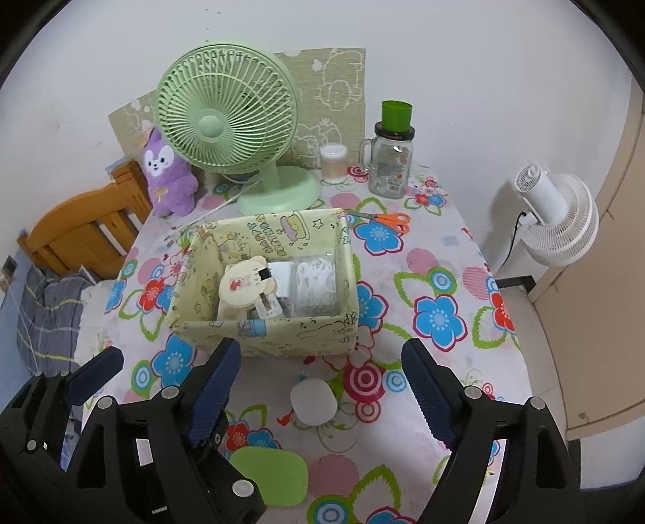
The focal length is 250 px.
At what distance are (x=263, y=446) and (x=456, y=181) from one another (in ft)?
2.383

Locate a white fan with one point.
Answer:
(560, 218)

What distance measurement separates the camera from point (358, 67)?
1.163 feet

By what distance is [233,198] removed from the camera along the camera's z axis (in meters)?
0.471

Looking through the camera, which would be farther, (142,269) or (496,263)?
(496,263)

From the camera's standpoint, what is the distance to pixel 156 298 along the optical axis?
1.177ft

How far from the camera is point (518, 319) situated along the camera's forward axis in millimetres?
998

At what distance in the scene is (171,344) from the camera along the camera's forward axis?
1.013ft

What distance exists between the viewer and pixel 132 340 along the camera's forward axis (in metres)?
0.312

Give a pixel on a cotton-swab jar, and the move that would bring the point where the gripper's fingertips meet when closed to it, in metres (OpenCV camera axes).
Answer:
[333,161], offset (0.023, -0.261, 0.323)

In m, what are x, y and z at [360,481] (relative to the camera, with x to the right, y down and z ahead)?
(0.043, 0.222, 0.197)

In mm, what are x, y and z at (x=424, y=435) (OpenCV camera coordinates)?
(117, 180, 220)

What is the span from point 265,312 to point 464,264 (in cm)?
31.0

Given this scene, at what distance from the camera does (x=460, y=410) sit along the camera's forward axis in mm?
63

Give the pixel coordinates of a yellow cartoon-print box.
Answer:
(282, 335)

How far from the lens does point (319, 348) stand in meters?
0.257

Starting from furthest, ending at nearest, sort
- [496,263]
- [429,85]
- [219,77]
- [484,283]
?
[496,263], [429,85], [484,283], [219,77]

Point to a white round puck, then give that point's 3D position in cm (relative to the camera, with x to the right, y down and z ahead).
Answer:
[313,401], at (-0.8, 13.5, 24.4)

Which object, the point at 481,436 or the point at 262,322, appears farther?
the point at 262,322

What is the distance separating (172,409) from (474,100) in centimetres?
68.3

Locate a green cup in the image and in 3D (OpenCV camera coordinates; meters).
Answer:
(397,117), at (0.123, -0.255, 0.328)

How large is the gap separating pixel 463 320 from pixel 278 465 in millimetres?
296
